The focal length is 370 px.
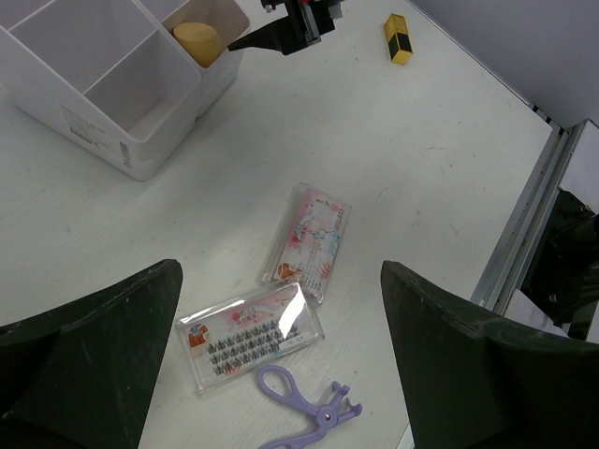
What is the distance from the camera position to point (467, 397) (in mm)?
76

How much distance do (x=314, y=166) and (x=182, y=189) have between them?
0.150 metres

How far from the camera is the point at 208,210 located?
1.186 feet

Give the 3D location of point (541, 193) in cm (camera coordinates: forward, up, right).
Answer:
(52.7, 5.1, 36.1)

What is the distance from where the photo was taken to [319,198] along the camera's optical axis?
1.276 feet

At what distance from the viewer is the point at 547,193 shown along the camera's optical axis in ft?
1.724

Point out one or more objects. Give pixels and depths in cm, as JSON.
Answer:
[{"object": "short yellow-and-black tube", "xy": [398, 38], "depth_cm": 52.1}]

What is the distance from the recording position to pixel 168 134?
12.87 inches

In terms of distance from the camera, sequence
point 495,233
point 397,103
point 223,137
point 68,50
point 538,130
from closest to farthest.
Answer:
point 68,50 < point 223,137 < point 495,233 < point 397,103 < point 538,130

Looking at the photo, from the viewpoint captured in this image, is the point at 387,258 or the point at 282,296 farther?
the point at 387,258

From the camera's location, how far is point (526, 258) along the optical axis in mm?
460

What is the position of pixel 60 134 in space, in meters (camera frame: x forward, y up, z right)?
(0.343, 0.088, -0.219)

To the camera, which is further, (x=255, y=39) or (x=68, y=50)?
(x=68, y=50)

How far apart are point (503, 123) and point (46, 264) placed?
0.618 m

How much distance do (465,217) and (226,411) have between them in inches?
14.13

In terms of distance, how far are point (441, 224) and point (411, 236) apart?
0.165 feet

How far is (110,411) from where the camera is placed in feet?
0.315

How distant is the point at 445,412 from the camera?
0.087 m
